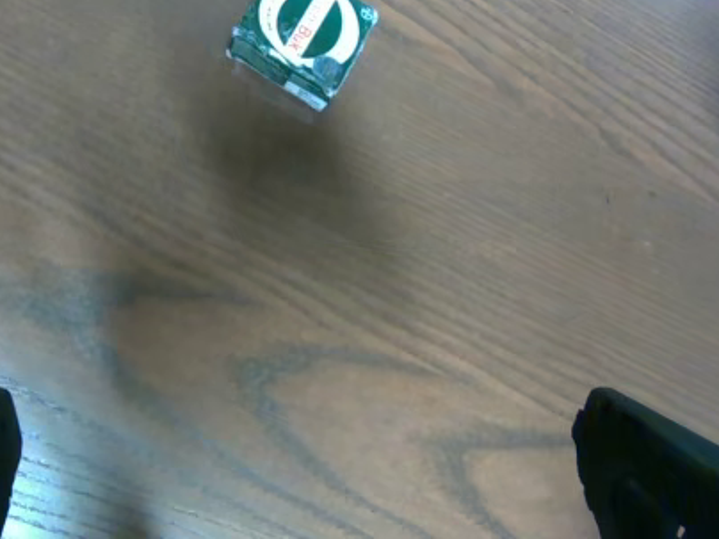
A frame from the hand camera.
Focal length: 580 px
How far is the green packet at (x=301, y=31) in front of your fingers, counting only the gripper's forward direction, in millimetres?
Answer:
247 millimetres ahead.
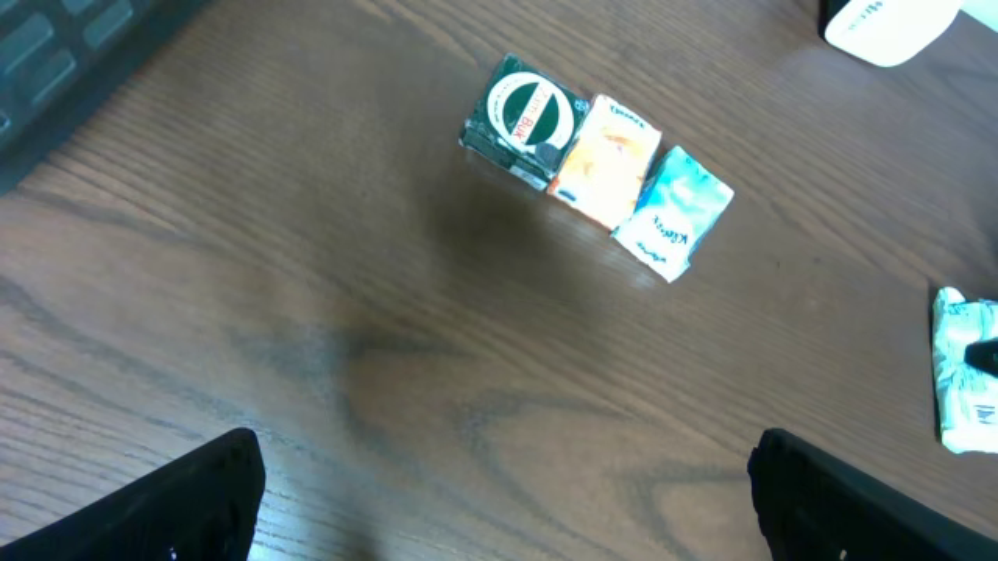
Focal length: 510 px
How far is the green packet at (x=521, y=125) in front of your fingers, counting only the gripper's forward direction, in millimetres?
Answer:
244 millimetres ahead.
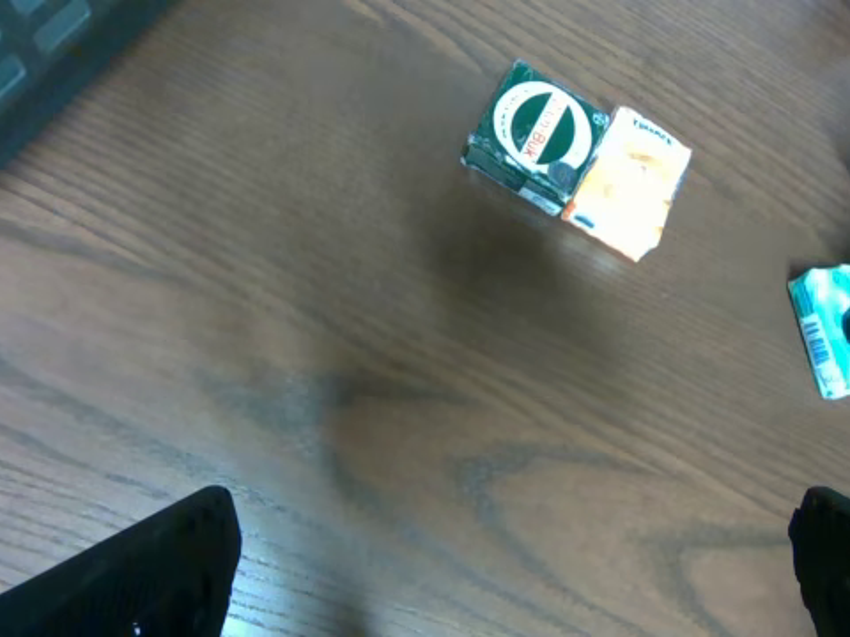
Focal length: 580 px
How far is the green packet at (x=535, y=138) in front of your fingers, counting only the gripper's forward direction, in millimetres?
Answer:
246 millimetres ahead.
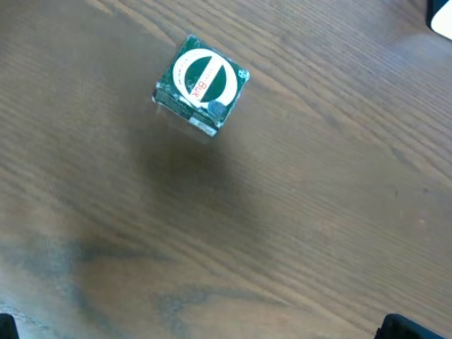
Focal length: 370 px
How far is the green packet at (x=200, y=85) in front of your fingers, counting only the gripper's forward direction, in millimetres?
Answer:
242 millimetres ahead.
